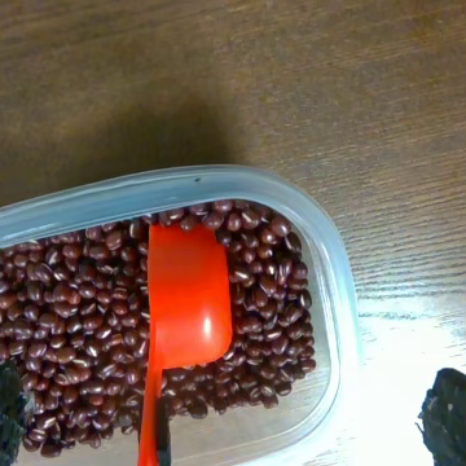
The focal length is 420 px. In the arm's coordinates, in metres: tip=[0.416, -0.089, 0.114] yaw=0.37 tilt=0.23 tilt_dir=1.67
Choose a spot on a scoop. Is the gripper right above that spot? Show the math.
Scoop: pixel (189, 302)
Spot straight below the gripper: (221, 297)
Offset right in the picture ≈ -0.011 m
Offset up in the picture ≈ 0.000 m
Picture right, in the arm's axes = (cos(yaw), sin(yaw)) = (cos(0.37), sin(0.37)) = (0.932, 0.362)
Picture up, in the arm's axes = (-sin(yaw), cos(yaw)) = (-0.362, 0.932)
Move = offset right × picture right + offset up × picture up = -0.011 × (0.932, 0.362) + 0.000 × (-0.362, 0.932) = (-0.010, -0.004) m
Target = tip + move = (0.416, -0.089) + (-0.010, -0.004) = (0.406, -0.093) m
Length of the move = √((-0.010)² + (-0.004)²) = 0.011 m
Lined up (within 0.02 m)? 0.011 < 0.02, so yes
